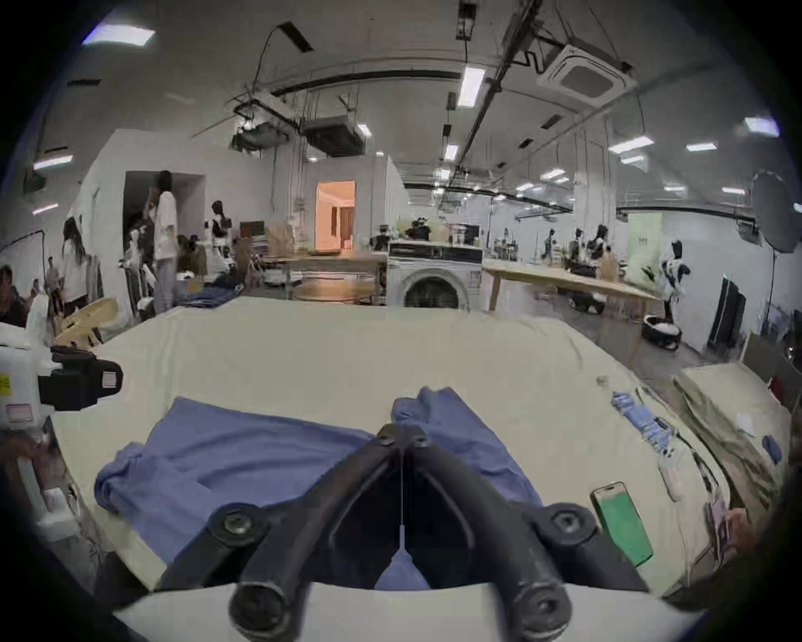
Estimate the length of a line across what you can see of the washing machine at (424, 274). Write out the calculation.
True size ≈ 57.1 cm
Edges: (387, 272), (481, 277)
Apparent size = √((481 - 387)² + (277 - 272)²) = 94 px
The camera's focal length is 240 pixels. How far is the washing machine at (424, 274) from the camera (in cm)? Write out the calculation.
Depth = focal length · true size / apparent size = 240 · 57.1 / 94 = 145.8 cm
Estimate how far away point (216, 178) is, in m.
3.379
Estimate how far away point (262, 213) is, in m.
4.962
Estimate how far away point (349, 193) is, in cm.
580.5
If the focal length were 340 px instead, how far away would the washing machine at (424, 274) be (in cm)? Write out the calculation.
Depth = focal length · true size / apparent size = 340 · 57.1 / 94 = 206.5 cm
